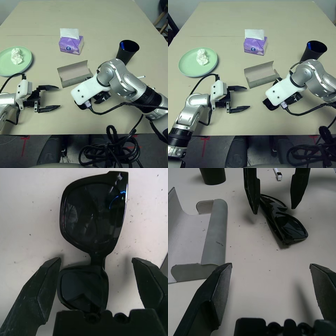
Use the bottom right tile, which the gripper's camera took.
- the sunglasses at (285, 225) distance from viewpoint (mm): 192
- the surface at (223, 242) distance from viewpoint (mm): 179
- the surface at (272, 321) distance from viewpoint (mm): 123
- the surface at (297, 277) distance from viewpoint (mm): 151
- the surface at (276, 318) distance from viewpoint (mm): 124
